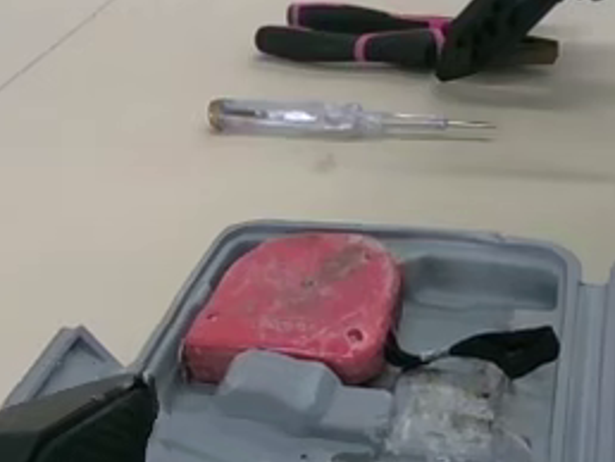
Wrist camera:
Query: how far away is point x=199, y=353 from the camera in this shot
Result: around 277 millimetres
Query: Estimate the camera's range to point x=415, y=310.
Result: around 296 millimetres
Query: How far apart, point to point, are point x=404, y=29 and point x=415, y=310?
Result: around 245 millimetres
